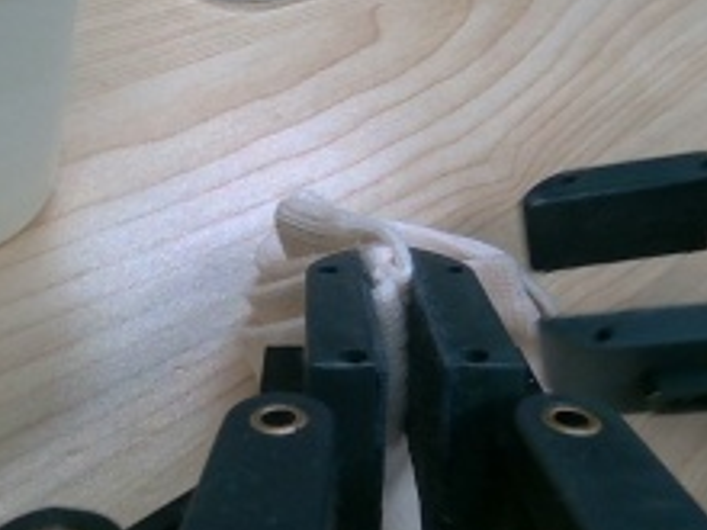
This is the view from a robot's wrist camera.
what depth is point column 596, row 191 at about 151 millimetres
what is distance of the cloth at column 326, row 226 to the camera about 135 millimetres
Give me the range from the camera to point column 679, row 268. about 222 millimetres
